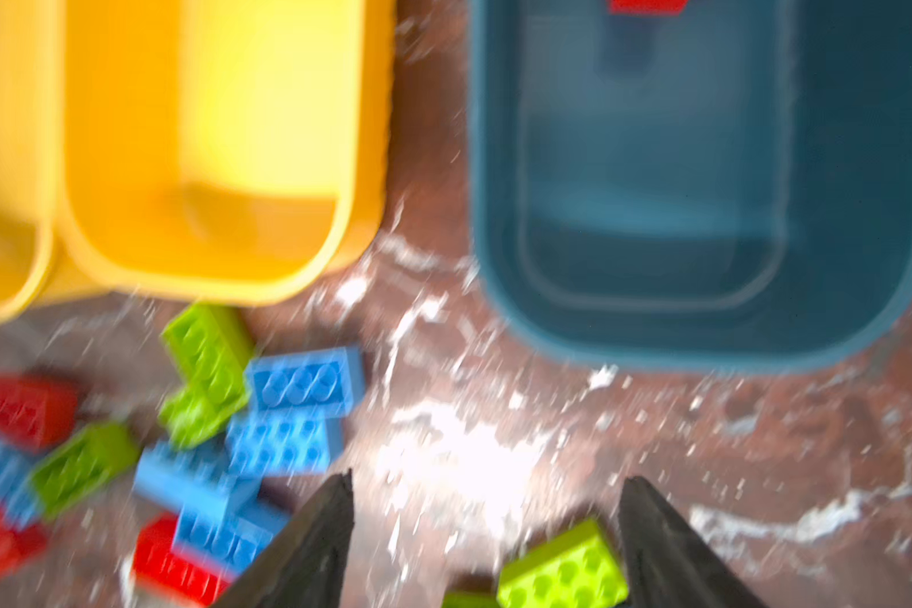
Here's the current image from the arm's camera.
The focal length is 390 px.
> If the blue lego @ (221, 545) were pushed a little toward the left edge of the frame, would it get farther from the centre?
yes
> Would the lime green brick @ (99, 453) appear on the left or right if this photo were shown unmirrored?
left
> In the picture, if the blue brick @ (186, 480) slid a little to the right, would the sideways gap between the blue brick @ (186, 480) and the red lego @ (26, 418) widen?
yes
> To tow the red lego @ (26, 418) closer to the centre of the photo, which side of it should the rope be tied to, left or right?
right
